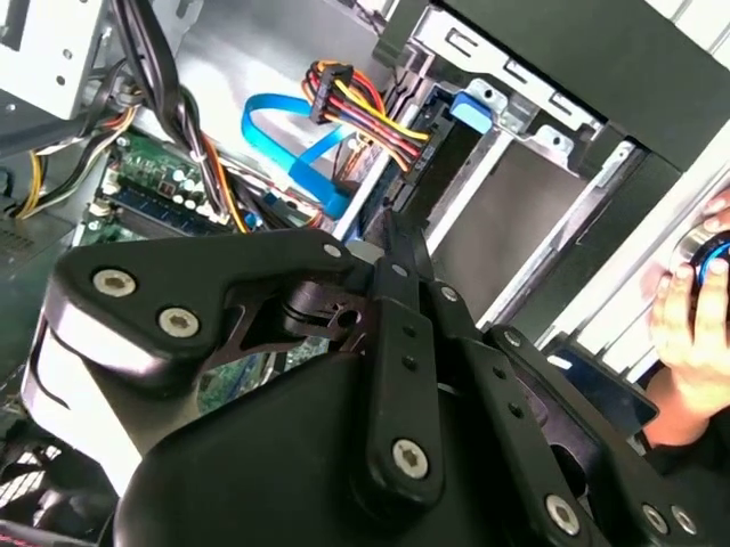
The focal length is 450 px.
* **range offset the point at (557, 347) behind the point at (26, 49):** 25.9 cm
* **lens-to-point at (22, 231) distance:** 31.6 cm
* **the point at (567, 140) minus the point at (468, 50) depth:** 2.5 cm
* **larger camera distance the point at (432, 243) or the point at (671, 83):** The point at (432, 243)
